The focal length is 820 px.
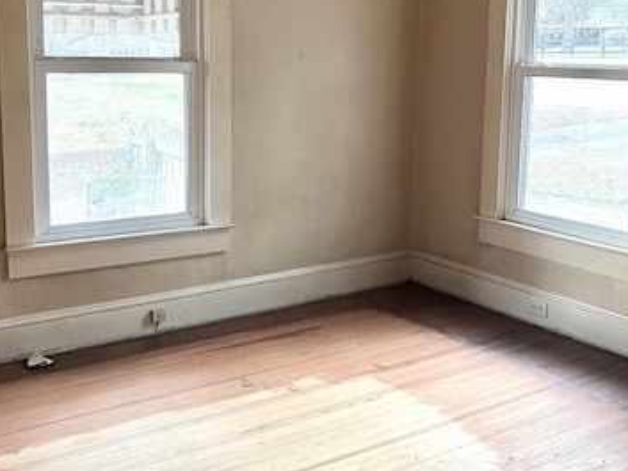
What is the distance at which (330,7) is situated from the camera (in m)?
4.55

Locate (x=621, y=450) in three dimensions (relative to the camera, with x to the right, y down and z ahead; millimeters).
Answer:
(1141, 796, 3109)

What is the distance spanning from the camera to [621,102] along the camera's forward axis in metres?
3.89

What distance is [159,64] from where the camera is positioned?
4.01 metres

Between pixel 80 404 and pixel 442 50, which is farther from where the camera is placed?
pixel 442 50

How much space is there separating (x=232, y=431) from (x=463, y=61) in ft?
8.42

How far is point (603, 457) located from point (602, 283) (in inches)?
48.7

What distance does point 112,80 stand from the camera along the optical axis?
12.9 feet

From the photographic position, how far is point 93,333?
13.4 ft

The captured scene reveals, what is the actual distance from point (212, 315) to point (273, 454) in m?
1.50

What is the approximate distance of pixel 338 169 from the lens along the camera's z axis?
479 centimetres

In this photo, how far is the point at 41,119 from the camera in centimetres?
376

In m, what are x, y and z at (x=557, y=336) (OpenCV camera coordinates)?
(1.26, 0.52, 4.29)

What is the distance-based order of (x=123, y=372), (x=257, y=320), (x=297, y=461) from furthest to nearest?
(x=257, y=320) → (x=123, y=372) → (x=297, y=461)

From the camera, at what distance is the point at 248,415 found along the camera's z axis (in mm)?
3347

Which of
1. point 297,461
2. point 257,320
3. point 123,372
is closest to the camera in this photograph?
point 297,461

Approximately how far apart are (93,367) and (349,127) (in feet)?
6.52

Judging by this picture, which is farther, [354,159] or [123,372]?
[354,159]

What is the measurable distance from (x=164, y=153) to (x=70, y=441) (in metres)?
1.61

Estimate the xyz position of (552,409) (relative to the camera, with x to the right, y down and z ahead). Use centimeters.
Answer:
(98, 72, 345)

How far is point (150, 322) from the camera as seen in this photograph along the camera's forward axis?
4.23 meters

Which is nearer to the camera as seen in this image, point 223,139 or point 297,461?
point 297,461

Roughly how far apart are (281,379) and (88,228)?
121cm
